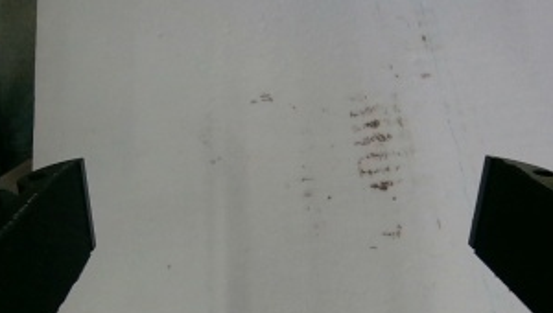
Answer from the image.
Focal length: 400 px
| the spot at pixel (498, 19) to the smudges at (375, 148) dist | 6.2 inches |
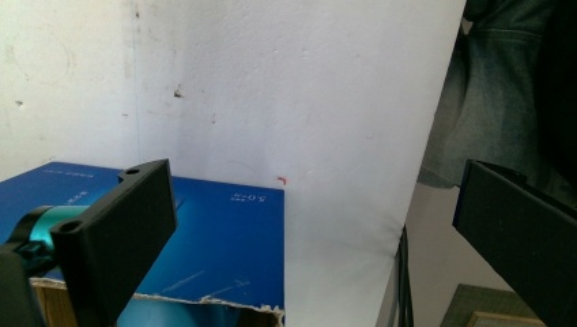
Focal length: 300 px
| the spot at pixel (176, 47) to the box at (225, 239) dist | 7.1 inches |
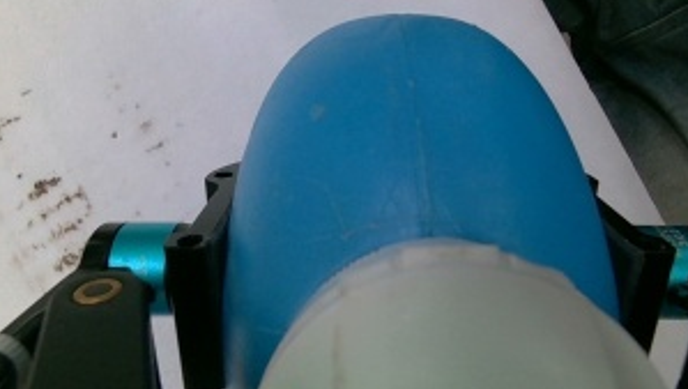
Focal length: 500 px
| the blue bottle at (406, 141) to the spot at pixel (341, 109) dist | 0.6 inches |
